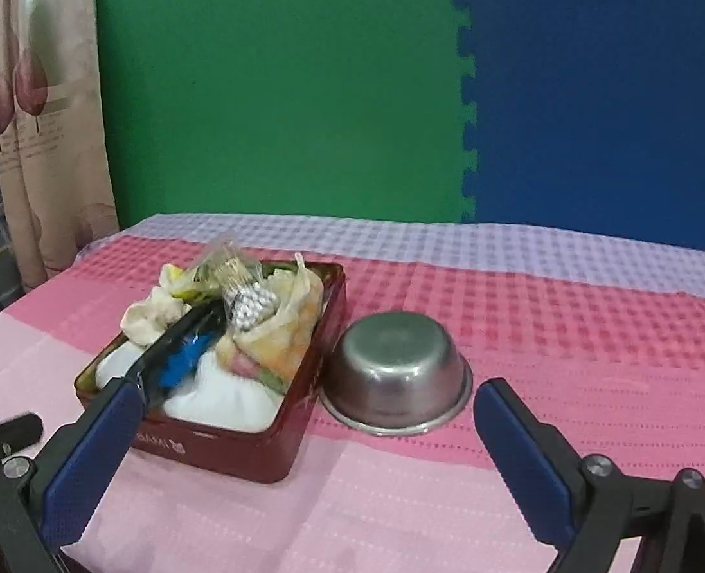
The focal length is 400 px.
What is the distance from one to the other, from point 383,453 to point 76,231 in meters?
0.791

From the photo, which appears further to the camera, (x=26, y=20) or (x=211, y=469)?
(x=26, y=20)

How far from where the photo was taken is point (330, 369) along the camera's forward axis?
0.311 meters

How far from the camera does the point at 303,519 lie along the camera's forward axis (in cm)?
21.3

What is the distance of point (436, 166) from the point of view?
59.8 centimetres

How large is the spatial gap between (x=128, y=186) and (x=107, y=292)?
0.427 m

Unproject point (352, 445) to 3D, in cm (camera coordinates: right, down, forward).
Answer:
(0.2, 11.3, 26.6)

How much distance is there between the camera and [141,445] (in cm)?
25.0

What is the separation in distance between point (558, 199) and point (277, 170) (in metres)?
0.478

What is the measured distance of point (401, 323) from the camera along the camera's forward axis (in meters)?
0.322

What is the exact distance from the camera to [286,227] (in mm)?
648

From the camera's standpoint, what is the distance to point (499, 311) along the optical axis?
40.6 cm

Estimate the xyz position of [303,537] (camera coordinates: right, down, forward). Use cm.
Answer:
(-2.5, 15.0, 20.1)

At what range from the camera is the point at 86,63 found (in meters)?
0.579

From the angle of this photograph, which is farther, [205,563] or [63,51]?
[63,51]

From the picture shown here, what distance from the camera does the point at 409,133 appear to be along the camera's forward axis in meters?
0.583

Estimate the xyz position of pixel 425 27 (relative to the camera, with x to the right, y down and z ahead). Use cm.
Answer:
(11.8, -37.3, 48.5)

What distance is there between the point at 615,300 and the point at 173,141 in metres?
0.805

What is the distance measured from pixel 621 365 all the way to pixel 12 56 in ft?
3.414

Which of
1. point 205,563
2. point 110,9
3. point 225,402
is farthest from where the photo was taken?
point 110,9

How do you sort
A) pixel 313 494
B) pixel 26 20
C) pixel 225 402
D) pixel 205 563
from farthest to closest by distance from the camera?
1. pixel 26 20
2. pixel 225 402
3. pixel 313 494
4. pixel 205 563

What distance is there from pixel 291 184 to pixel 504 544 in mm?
624

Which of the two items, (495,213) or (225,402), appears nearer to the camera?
(225,402)
